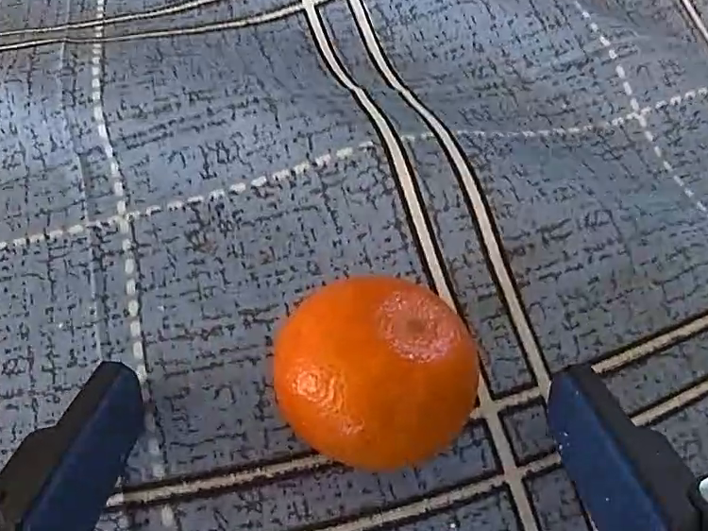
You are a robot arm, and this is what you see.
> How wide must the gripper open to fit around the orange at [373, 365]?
3.6 centimetres
